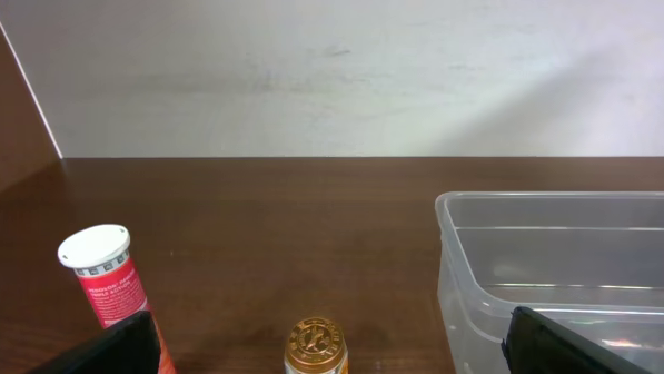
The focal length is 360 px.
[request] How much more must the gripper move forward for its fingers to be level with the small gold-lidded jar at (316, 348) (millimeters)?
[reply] The small gold-lidded jar at (316, 348) is 100 mm ahead.
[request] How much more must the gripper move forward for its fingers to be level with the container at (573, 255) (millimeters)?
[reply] The container at (573, 255) is 192 mm ahead.
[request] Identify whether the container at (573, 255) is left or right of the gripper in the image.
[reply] I'd say right.
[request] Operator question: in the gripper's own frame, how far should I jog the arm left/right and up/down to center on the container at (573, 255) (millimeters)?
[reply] The sideways and vertical offset from the gripper's axis to the container at (573, 255) is 209 mm right and 109 mm down.
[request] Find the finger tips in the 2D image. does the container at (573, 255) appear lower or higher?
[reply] The container at (573, 255) is higher in the 2D image.
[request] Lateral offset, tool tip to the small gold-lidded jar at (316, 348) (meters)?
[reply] 0.012 m left, more or less.
